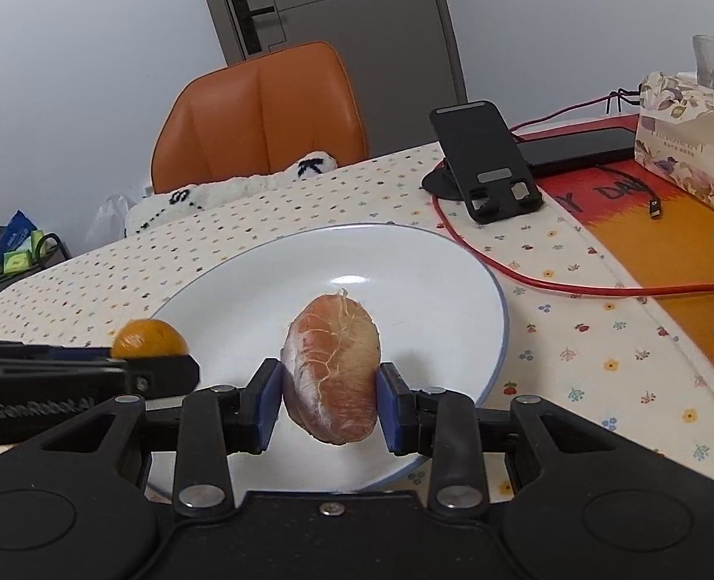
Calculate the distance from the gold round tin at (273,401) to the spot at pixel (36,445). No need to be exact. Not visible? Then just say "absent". absent
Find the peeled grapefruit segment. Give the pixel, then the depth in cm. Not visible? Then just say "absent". (332,377), 12 centimeters
